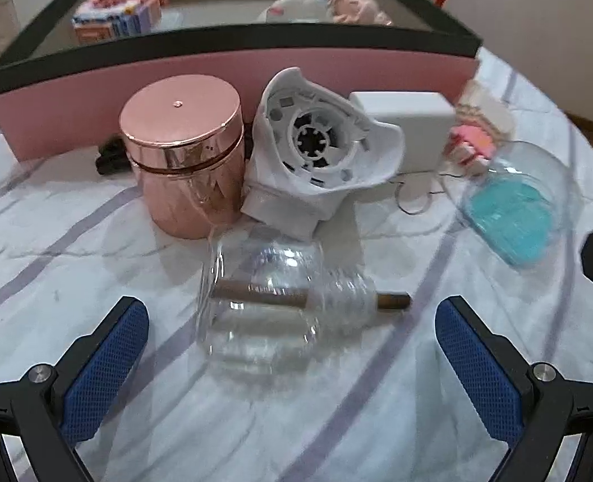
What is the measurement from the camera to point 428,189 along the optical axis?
0.164 m

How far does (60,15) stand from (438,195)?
29.3 centimetres

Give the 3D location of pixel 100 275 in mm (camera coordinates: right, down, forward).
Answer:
(-77, 15, 120)

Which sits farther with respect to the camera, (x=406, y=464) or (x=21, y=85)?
(x=21, y=85)

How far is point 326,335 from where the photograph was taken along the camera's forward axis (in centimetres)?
11.8

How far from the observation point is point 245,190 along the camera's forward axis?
0.128m

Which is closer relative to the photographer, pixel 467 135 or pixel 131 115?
pixel 131 115

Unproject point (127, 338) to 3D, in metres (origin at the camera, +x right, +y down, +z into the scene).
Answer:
(-0.051, 0.031, 0.093)

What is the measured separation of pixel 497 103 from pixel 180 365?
0.684ft

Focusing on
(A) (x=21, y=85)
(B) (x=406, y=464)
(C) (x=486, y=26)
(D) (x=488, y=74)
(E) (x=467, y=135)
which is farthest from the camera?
(C) (x=486, y=26)

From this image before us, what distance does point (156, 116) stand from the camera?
0.106m

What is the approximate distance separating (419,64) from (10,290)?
23.1 cm

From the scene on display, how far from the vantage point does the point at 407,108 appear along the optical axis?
0.466 feet

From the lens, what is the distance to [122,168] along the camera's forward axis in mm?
150

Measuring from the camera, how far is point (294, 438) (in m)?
0.097

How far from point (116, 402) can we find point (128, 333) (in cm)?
2.7

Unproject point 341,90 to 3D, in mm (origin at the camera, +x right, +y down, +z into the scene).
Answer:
(24, -80, 171)

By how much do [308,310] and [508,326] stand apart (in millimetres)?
86

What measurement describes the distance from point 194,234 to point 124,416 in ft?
0.248

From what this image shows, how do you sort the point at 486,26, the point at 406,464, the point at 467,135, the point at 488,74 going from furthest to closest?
the point at 486,26 → the point at 488,74 → the point at 467,135 → the point at 406,464

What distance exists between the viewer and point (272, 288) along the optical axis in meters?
0.111

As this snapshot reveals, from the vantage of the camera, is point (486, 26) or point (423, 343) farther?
point (486, 26)

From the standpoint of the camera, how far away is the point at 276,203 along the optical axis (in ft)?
0.399
